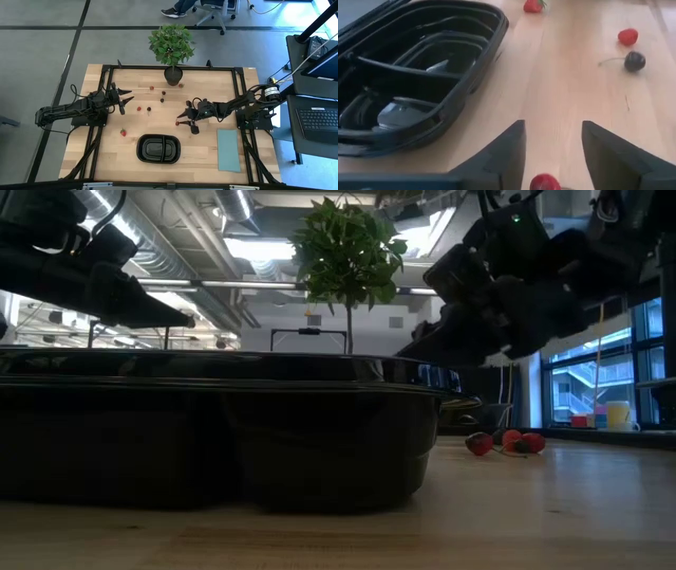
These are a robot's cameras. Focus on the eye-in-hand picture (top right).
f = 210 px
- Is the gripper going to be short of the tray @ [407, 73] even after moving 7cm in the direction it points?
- Yep
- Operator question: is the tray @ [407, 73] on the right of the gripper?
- Nope
